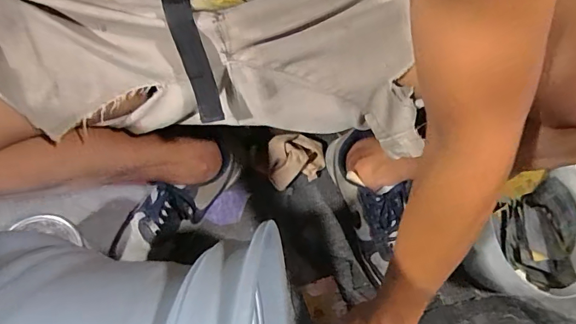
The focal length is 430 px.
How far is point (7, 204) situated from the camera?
703 mm

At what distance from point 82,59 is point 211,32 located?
0.435 feet

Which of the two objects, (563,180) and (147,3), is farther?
(563,180)

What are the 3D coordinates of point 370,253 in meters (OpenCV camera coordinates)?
(0.115, 0.128, 0.592)

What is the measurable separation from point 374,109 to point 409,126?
1.74 inches

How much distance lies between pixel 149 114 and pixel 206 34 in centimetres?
12.8

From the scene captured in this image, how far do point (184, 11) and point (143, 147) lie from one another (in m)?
0.224

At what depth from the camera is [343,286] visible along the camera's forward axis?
0.609 m

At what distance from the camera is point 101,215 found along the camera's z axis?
0.756 metres

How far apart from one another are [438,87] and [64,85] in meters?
0.334

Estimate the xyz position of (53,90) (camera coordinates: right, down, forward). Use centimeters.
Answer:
(-21.6, -6.6, 39.7)

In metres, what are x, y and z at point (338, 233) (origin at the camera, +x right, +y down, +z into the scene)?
(0.076, 0.109, 0.644)

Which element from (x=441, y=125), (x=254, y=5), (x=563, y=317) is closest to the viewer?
(x=441, y=125)

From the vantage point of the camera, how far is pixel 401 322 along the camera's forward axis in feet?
1.397

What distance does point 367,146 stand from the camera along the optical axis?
583 mm

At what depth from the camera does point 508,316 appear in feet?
1.928

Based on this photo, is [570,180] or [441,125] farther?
[570,180]

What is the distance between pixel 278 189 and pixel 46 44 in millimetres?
384

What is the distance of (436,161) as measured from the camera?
0.316 metres

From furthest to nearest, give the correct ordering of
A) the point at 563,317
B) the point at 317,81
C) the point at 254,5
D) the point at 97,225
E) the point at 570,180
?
the point at 97,225
the point at 563,317
the point at 570,180
the point at 317,81
the point at 254,5

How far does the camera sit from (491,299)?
59.8 centimetres

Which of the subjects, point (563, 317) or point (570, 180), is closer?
point (570, 180)

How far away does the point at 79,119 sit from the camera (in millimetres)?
420
